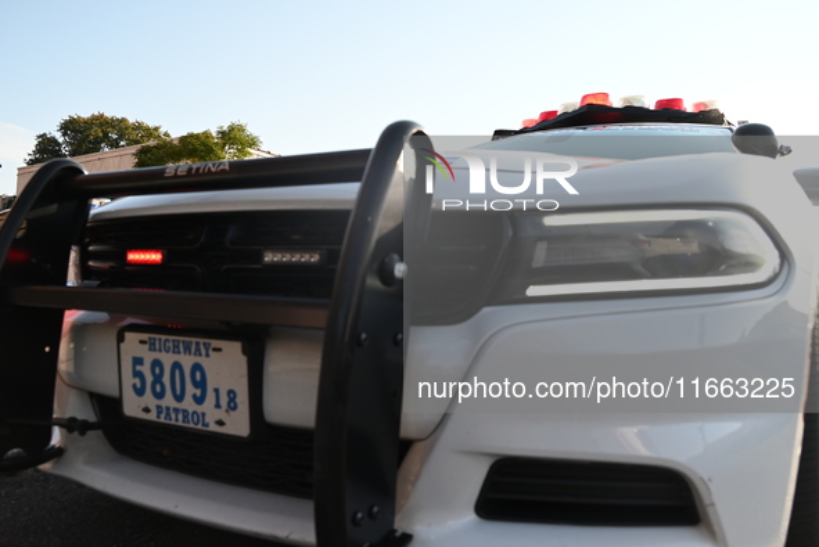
Query: What's the overall length of the license plate? [centimeters]
Result: 26cm
